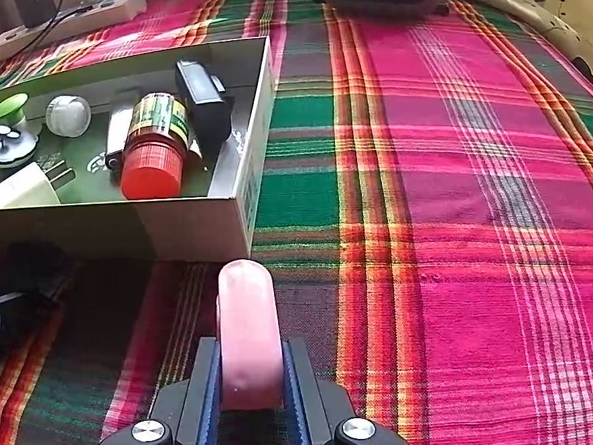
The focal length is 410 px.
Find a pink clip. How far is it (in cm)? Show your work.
Position in the image: (247, 334)
Edge pixels: (245, 260), (253, 410)
Apparent size = √((253 − 245)² + (410 − 260)²) = 150 px
Actual size ≈ 4.6 cm
Depth = focal length × actual size ÷ apparent size = 410 × 4.6 ÷ 150 = 12.6 cm
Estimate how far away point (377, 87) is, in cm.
24.2
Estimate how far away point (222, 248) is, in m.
0.159
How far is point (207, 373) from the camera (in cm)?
10.1
